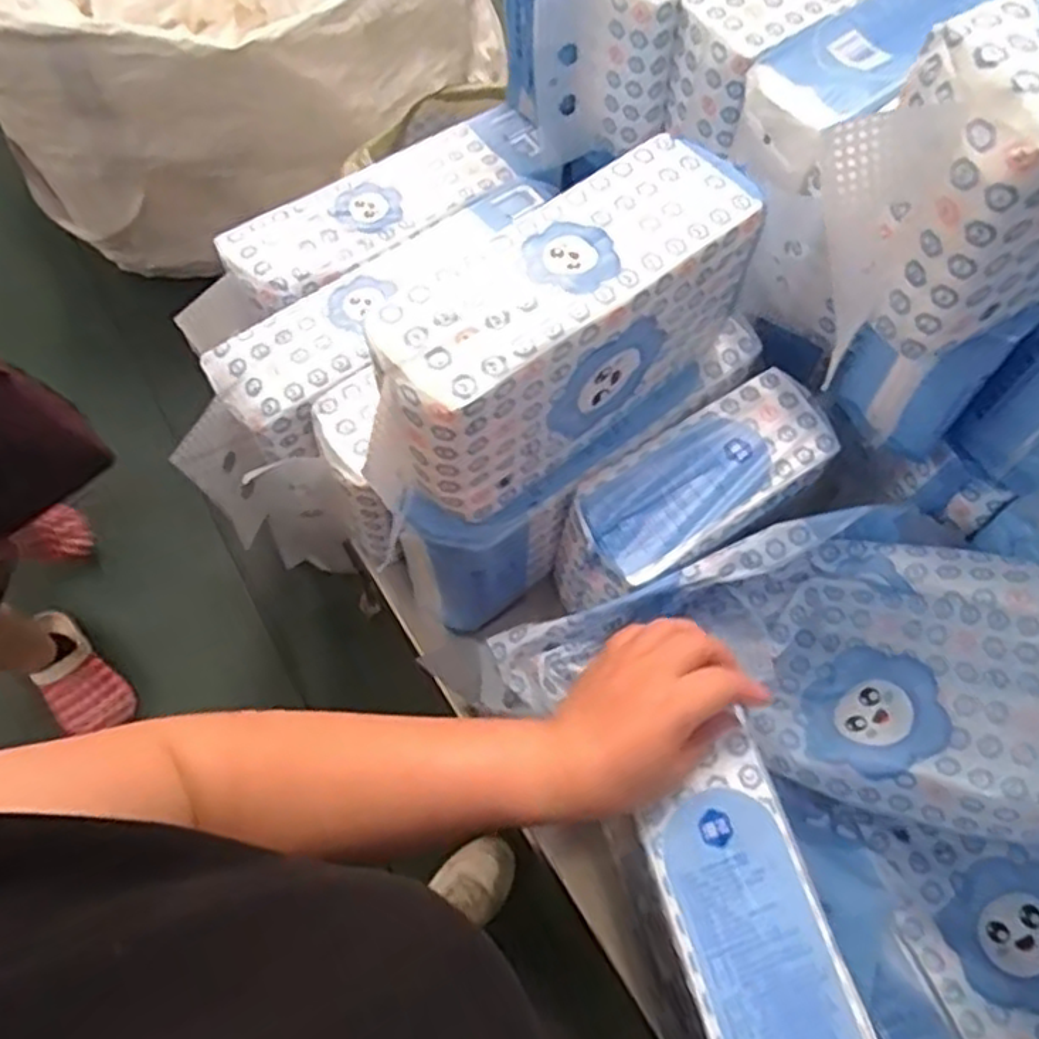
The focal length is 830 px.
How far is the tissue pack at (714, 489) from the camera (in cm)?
67.7
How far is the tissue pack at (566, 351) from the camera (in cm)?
56.7
